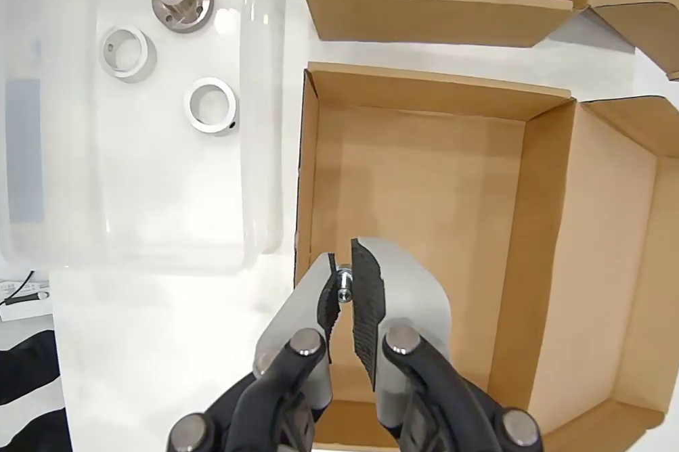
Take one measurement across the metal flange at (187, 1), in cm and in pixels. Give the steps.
Physical span ≈ 5.5 cm
Endpoints: (152, 1), (214, 1)
Span in pixels = 214 - 152 = 62 px
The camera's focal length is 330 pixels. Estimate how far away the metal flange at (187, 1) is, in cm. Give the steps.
Distance from the camera = focal length * physical span / span in pixels = 330 * 5.5 / 62 = 29.3 cm
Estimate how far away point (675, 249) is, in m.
0.36
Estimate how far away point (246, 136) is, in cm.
31.2
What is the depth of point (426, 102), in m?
0.29
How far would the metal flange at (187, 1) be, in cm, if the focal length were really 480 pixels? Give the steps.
Distance from the camera = focal length * physical span / span in pixels = 480 * 5.5 / 62 = 42.6 cm
